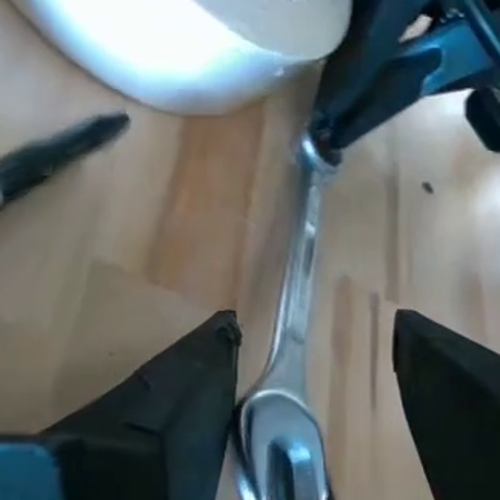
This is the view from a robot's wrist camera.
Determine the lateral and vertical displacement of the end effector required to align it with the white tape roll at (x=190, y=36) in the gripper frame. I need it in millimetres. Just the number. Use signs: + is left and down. 30, -62
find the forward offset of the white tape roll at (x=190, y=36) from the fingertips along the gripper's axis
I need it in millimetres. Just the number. 23
